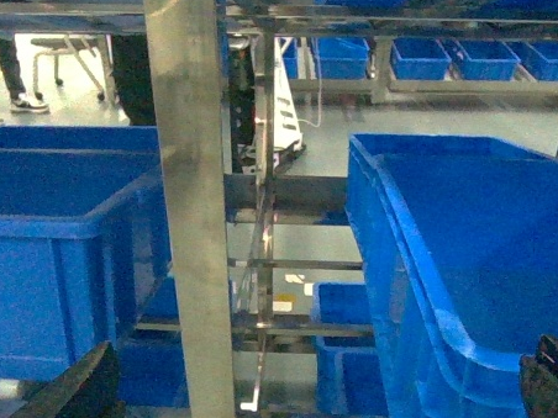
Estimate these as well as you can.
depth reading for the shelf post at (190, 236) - 33 centimeters.
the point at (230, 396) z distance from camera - 40 centimeters.
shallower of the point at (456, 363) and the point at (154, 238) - The point at (456, 363).
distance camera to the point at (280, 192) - 114 centimeters.
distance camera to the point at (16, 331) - 47 centimeters.
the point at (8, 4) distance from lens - 51 centimeters.
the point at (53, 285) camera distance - 45 centimeters.
